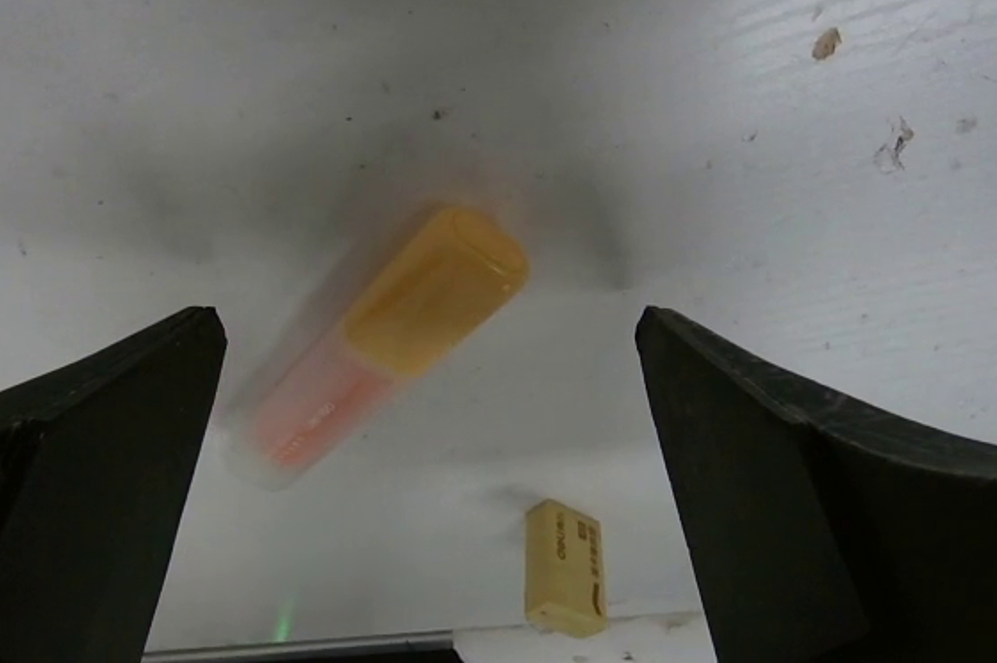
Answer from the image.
Which of the small yellowish eraser and the orange highlighter has the smaller distance to the fingertips?
(A) the small yellowish eraser
(B) the orange highlighter
Answer: (B)
